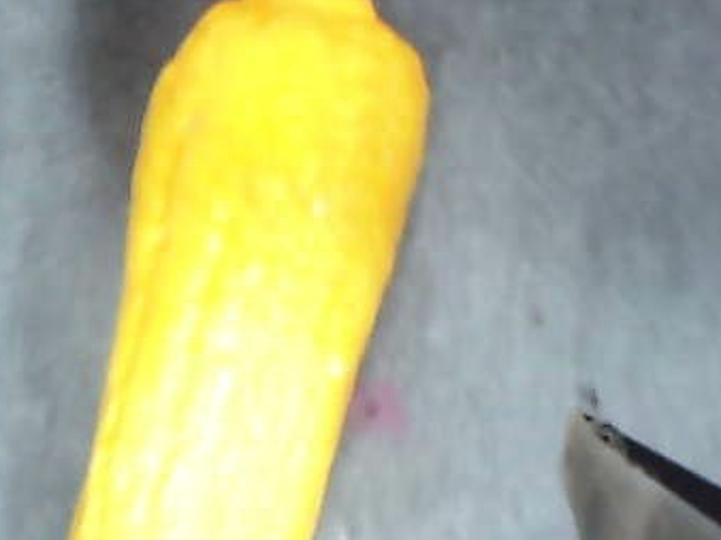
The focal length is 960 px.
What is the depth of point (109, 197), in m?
0.174
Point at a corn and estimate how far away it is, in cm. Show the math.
Location: (267, 274)
Edges: (112, 351), (351, 397)
Size in the image = √((351 − 112)² + (397 − 351)²) = 243 px
Physical size ≈ 3.7 cm
Distance from the camera = focal length × physical size ÷ size in the image = 960 × 3.7 ÷ 243 = 14.6 cm
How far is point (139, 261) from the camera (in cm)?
14.4
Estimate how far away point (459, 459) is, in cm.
17.1
